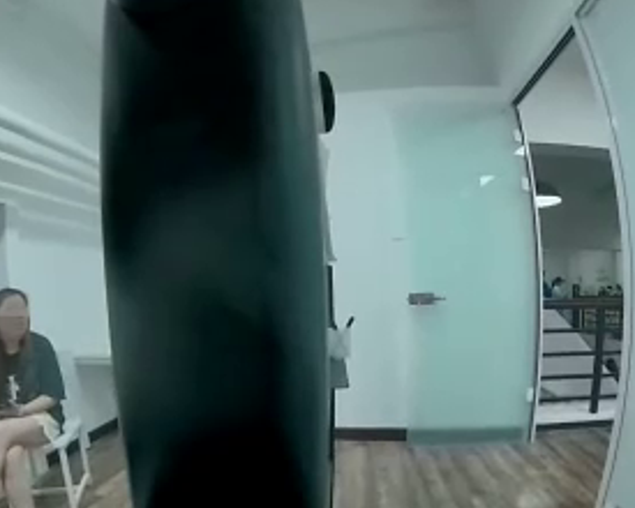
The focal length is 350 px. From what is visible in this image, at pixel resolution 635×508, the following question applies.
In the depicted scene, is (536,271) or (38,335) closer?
(38,335)

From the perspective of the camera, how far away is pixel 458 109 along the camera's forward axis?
2.553 m

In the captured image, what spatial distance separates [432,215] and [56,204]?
2.704 m

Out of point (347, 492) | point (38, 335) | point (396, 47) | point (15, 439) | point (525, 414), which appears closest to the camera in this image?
point (15, 439)

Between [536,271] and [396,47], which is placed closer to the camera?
[536,271]

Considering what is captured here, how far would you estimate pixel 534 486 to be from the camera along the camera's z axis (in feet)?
5.269

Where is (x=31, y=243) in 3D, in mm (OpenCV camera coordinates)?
(-1899, -175, 1898)

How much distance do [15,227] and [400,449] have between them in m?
3.025

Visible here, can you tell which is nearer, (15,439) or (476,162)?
(15,439)

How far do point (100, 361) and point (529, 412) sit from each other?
10.054 ft

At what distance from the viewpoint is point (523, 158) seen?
2452 mm

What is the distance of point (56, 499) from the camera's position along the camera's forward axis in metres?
1.244

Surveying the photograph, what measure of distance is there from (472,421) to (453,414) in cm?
14.9

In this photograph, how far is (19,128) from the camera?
144.0 centimetres

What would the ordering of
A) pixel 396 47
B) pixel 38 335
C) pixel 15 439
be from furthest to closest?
1. pixel 396 47
2. pixel 38 335
3. pixel 15 439

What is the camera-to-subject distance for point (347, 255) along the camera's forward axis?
8.218 ft

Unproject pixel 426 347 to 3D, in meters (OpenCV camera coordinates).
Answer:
(0.765, 0.615, 2.377)

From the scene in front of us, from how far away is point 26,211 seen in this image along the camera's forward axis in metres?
1.895

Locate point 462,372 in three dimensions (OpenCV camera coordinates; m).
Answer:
(1.038, 0.775, 2.331)

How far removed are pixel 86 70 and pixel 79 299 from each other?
2.017 m

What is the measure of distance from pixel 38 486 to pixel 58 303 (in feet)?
4.275

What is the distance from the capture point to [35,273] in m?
1.890

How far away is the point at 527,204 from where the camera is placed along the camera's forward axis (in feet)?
7.899
